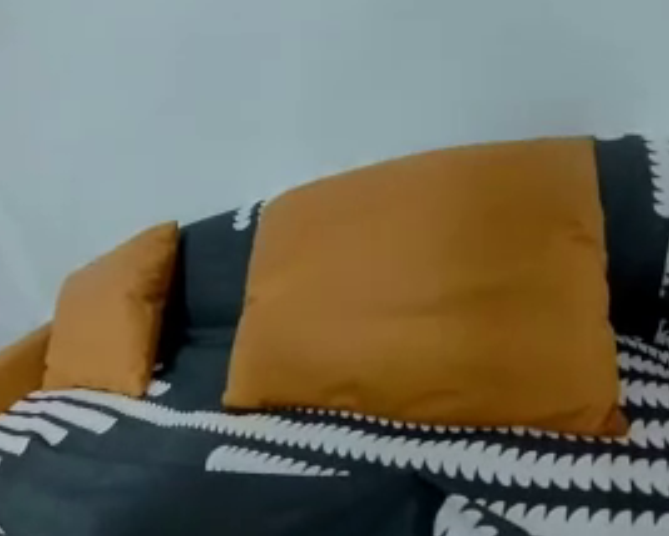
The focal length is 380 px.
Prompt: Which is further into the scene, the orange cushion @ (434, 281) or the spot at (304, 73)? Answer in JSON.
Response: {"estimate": "spot at (304, 73)"}

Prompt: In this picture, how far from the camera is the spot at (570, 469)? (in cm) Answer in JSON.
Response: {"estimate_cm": 27.6}

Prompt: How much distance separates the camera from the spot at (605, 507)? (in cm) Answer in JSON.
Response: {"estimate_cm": 22.5}

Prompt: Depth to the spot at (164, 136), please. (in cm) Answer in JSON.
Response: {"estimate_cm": 88.1}

